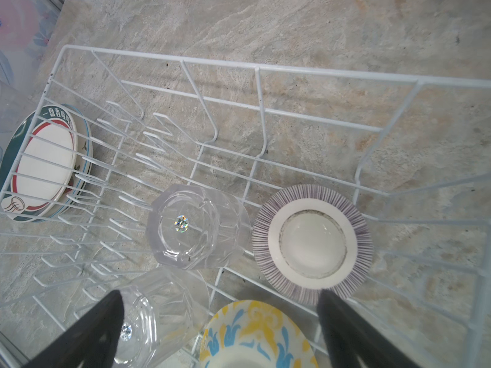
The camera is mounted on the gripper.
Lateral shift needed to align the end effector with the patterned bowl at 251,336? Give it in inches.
1.2 in to the right
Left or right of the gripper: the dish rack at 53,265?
left
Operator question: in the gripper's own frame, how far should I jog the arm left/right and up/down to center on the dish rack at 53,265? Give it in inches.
11.1 in to the left, then 7.4 in down
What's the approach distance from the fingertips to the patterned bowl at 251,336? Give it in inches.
approximately 1.7 in
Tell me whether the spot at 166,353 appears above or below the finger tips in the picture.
below
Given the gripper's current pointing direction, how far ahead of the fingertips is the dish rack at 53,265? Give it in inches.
approximately 7.8 in
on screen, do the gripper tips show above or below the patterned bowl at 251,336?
above
